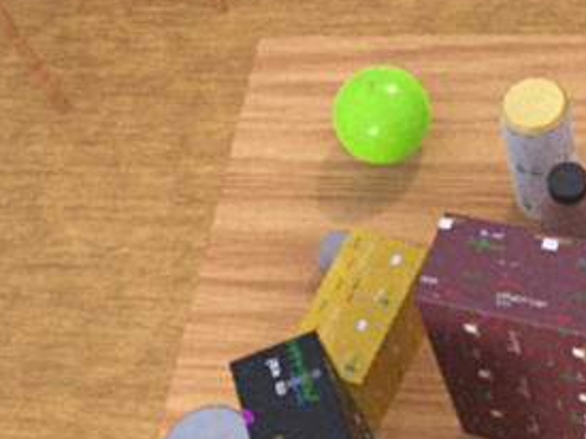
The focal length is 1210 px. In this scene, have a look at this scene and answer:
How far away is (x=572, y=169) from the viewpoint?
2.866 ft

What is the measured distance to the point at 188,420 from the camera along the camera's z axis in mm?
864

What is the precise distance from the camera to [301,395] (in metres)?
0.719

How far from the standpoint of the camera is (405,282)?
3.001 feet

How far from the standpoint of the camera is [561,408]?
2.634 ft

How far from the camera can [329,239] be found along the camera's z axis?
99.8 centimetres

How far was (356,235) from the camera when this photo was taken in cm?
94.8

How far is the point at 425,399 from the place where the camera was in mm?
944

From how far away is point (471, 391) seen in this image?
83.6cm
